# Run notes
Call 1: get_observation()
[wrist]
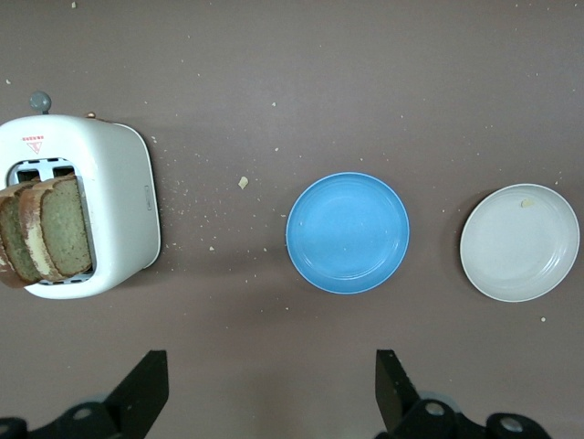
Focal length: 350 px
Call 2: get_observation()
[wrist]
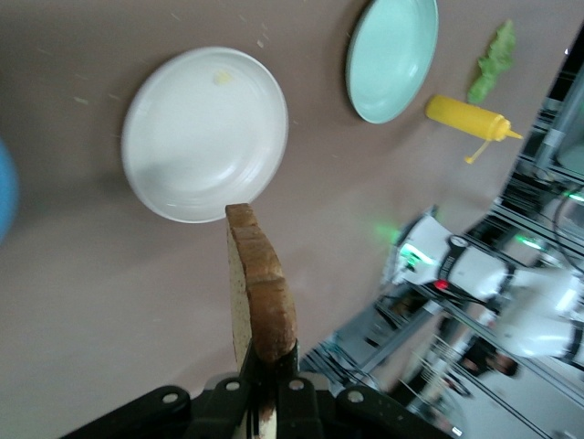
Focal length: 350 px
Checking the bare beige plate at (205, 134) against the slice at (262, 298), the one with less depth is the slice.
